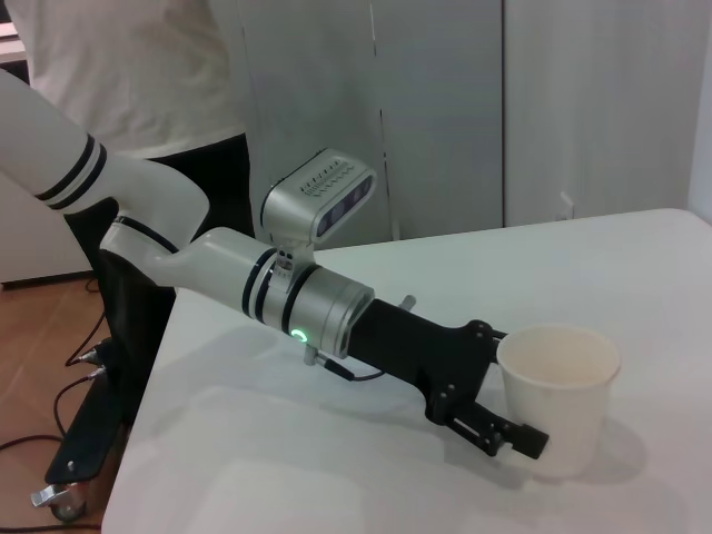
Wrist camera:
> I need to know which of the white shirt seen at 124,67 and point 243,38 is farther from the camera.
The more distant is point 243,38.
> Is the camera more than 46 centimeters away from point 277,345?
Yep
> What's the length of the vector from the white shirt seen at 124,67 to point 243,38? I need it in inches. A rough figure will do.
Somewhere around 34 inches.
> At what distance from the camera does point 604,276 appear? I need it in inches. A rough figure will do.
About 28 inches.
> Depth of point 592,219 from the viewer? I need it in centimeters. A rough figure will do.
I'd say 84 centimeters.
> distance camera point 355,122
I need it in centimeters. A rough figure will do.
Looks like 208 centimeters.
